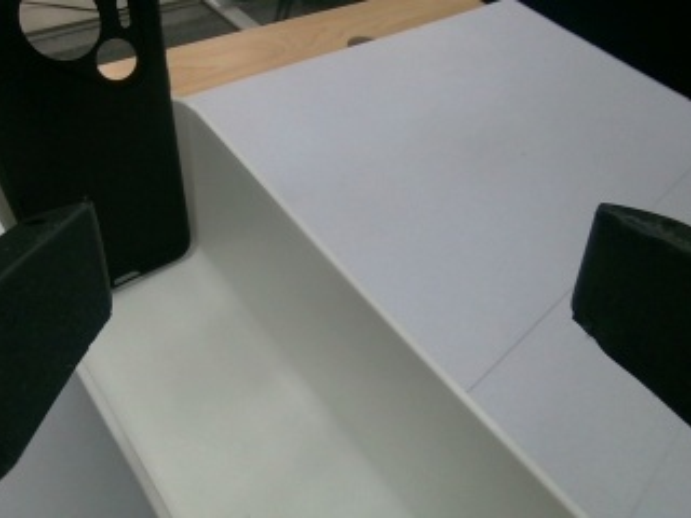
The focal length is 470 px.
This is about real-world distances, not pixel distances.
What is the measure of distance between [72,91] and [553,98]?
18.07 inches

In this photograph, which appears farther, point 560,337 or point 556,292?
point 556,292

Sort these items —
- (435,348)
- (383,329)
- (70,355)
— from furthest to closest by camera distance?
(435,348), (383,329), (70,355)

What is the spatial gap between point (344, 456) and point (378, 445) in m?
0.020

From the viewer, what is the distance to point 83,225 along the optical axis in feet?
0.253

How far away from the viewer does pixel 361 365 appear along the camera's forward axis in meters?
0.192

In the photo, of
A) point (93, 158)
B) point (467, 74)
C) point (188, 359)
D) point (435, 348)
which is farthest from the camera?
point (467, 74)

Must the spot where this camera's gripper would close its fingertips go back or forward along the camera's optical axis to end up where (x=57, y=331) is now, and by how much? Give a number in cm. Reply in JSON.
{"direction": "back", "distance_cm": 3.8}

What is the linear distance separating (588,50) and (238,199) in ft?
1.807

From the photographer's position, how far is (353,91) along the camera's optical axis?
1.390ft

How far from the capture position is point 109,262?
23.4cm

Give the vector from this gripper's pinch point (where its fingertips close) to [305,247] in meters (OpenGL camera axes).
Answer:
(-0.013, 0.000, -0.078)

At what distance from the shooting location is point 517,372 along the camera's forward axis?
0.278 metres

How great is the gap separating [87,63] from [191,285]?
4.88 inches

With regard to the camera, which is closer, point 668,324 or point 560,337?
point 668,324

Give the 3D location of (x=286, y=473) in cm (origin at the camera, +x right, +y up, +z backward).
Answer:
(-2.7, -9.8, -21.2)

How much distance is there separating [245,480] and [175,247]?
0.129 meters

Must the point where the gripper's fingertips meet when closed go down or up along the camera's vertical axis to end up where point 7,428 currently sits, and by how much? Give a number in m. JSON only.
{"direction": "down", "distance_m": 0.027}

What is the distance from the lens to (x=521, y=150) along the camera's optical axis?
42.3 cm

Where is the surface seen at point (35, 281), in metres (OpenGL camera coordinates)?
(-0.045, -0.003, -0.065)

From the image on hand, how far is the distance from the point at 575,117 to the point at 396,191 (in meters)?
0.244

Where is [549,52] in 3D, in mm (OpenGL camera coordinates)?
(234, 238, -556)

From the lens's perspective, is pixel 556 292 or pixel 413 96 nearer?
pixel 556 292

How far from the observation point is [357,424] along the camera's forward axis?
0.219 metres

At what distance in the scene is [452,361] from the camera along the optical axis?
0.895 ft

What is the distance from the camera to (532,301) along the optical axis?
0.316 meters

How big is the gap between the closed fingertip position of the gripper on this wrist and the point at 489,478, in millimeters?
106
